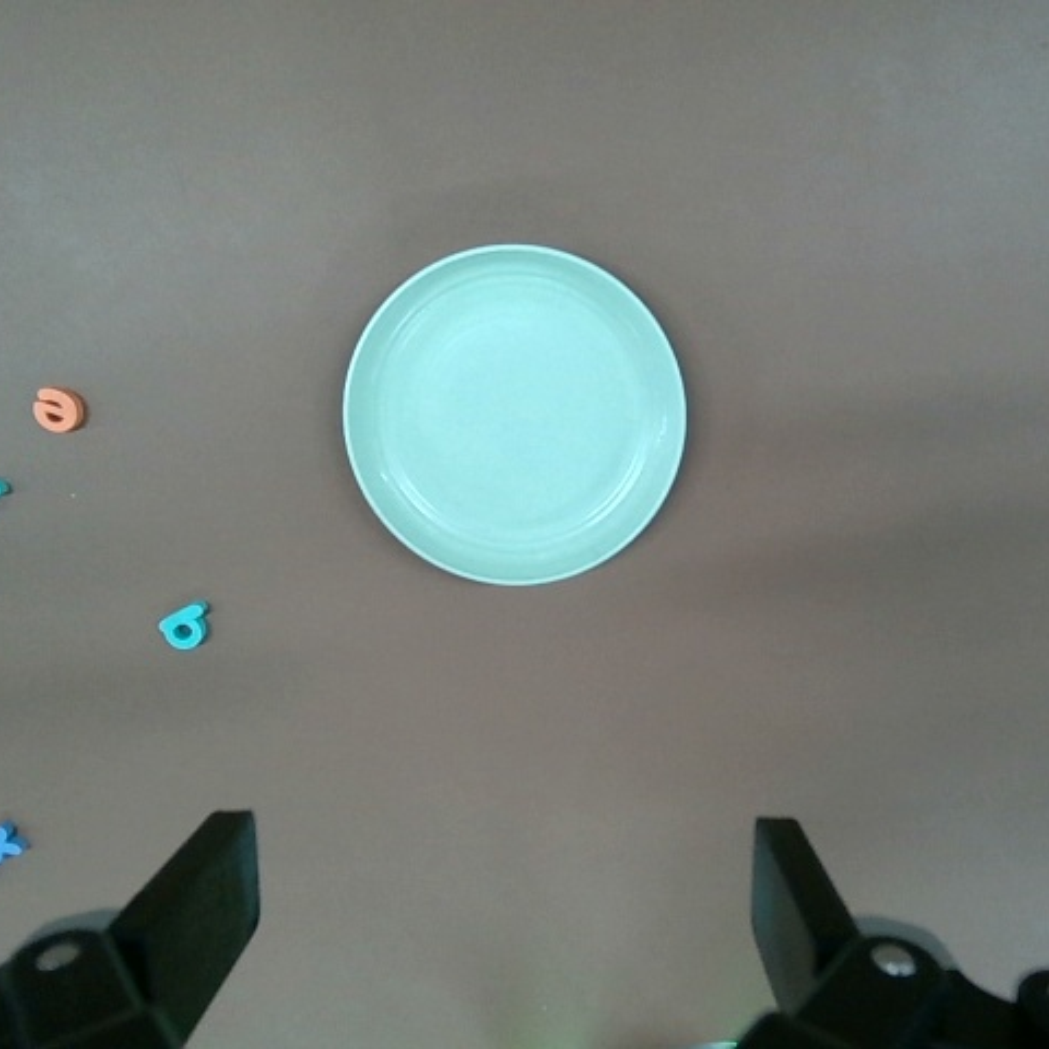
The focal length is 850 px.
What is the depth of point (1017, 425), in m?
0.524
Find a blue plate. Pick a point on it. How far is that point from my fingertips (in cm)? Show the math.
Where the fingertips would meet: at (513, 835), depth ≈ 16.4 cm
Blue plate: at (516, 394), depth ≈ 50.7 cm
Forward = object depth - fingertip depth = 50.7 - 16.4 = 34.3 cm
Right of the fingertips ≈ -2.1 cm
Down from the fingertips ≈ -14.0 cm
Distance = √(forward² + right² + down²) = √(34.3² + (-2.1)² + (-14.0)²) = 37.1 cm
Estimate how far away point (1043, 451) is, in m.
0.528
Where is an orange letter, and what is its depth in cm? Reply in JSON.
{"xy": [62, 409], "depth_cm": 49.8}
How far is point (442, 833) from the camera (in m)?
0.592
